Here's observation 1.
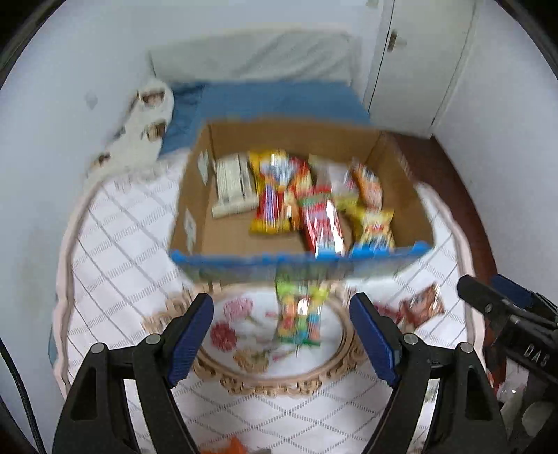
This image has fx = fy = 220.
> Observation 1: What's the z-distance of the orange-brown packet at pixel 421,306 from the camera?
304 millimeters
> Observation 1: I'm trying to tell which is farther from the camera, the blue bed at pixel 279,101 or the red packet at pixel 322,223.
the blue bed
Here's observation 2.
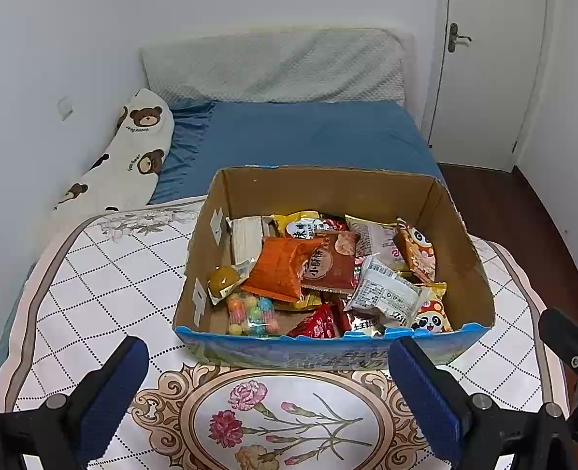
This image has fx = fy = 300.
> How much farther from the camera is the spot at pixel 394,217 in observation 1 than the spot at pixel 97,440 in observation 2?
274 millimeters
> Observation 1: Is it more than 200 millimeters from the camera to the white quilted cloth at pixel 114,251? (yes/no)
yes
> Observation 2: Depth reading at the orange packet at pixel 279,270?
341 millimeters
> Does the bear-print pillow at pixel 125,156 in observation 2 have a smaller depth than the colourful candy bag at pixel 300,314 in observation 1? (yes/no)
no
